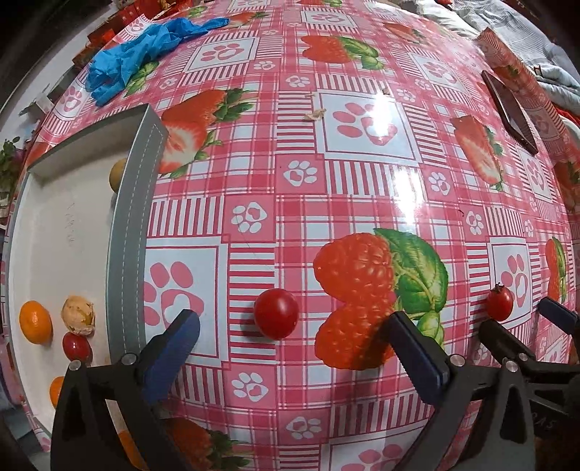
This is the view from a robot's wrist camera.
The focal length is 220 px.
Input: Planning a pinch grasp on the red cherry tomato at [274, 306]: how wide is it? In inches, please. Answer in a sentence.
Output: The true width of the red cherry tomato at [274, 306] is 0.8 inches.
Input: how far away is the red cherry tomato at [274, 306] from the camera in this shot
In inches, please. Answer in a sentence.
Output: The red cherry tomato at [274, 306] appears at a camera distance of 3.7 inches.
